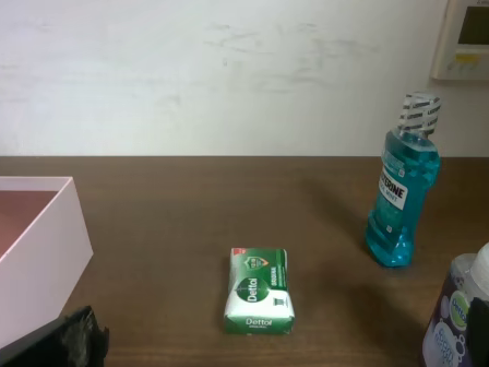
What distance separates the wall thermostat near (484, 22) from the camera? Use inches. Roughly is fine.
approx. 21 in

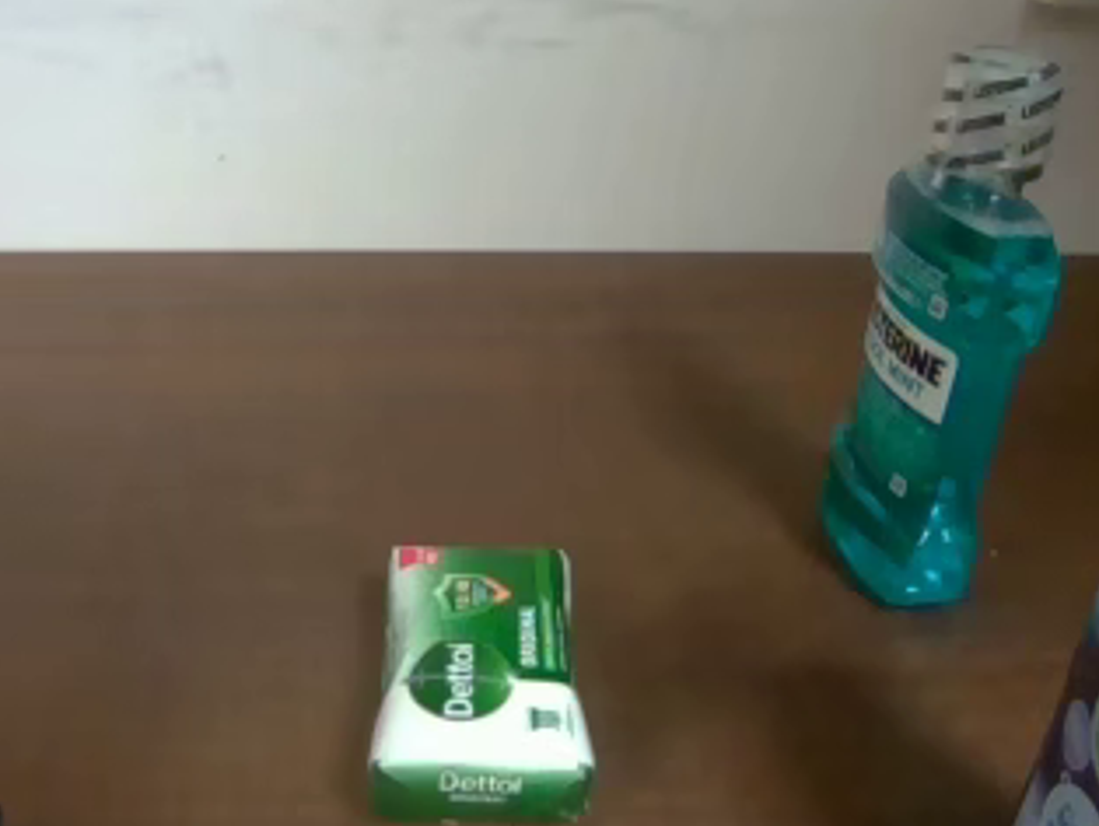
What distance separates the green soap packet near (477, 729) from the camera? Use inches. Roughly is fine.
approx. 11 in

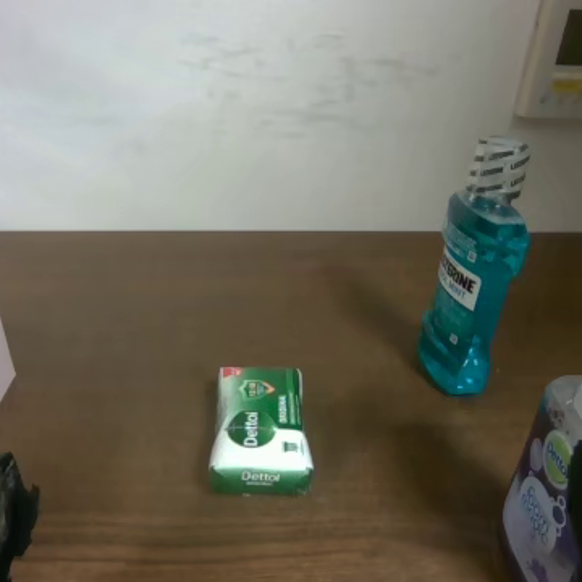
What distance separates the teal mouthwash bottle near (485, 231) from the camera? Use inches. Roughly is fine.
approx. 13 in

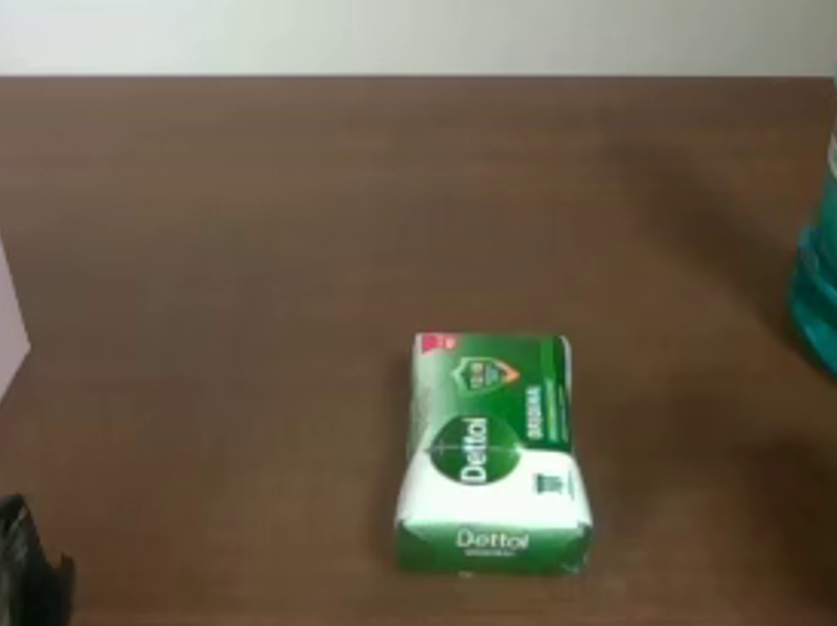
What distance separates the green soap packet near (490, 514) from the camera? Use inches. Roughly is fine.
approx. 11 in

